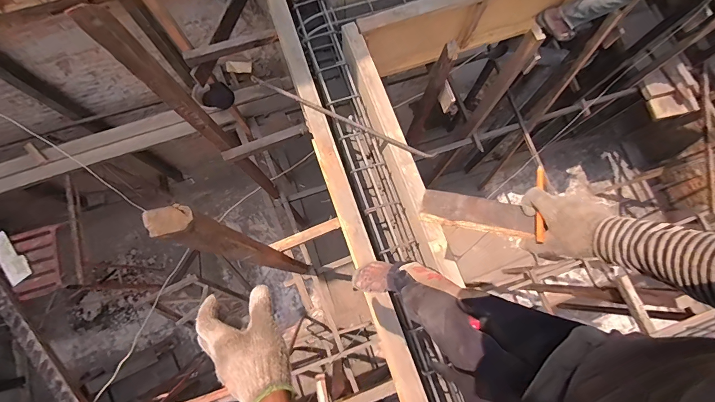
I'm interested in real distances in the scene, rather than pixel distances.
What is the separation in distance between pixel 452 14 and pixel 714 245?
5.133 feet

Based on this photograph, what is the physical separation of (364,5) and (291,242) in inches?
44.79

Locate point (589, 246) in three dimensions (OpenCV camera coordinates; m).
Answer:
(0.330, 0.064, 0.501)

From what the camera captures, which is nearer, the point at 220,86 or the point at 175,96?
the point at 175,96

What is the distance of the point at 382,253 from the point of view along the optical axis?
1.313m

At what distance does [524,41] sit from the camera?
2.036 metres

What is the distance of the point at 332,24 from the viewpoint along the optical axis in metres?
1.548

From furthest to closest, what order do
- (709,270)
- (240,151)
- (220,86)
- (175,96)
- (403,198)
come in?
(220,86)
(240,151)
(403,198)
(175,96)
(709,270)

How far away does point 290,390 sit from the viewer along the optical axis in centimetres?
38.8

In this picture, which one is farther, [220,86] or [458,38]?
[220,86]

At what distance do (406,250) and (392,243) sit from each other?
82mm

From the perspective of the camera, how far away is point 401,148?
54.43 inches

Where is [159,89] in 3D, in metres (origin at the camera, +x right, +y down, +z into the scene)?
(-0.659, -0.371, 1.169)

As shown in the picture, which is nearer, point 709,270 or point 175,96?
point 709,270

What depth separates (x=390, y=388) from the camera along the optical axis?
1589mm

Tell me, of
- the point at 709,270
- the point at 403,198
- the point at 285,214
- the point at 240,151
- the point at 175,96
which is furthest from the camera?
the point at 285,214

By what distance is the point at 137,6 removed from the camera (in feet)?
6.709

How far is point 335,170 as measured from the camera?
1.383m

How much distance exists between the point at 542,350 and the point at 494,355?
0.070 meters

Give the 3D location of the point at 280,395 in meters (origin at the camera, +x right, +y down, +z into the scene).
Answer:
(-0.083, 0.209, 0.376)

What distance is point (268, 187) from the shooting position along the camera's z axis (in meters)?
2.618

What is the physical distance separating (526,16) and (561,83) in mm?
774

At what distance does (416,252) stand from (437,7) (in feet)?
3.576
